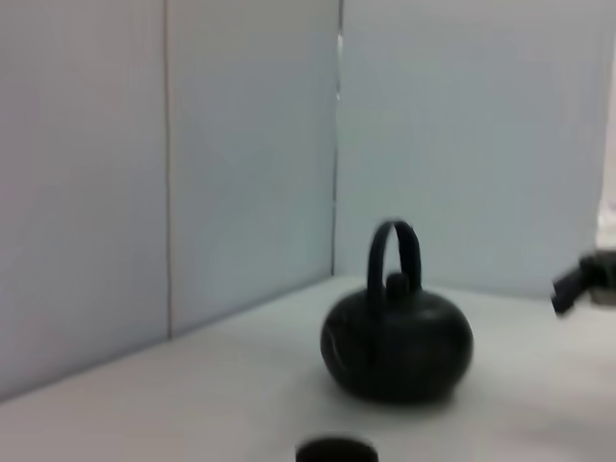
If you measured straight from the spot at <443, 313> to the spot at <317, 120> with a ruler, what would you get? about 49.5 centimetres
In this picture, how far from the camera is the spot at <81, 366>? about 57.1 centimetres
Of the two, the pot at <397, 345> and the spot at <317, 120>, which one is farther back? the spot at <317, 120>
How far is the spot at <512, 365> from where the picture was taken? about 59.2 centimetres
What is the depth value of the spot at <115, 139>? about 57.9 centimetres
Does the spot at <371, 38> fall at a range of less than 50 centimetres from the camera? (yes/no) no
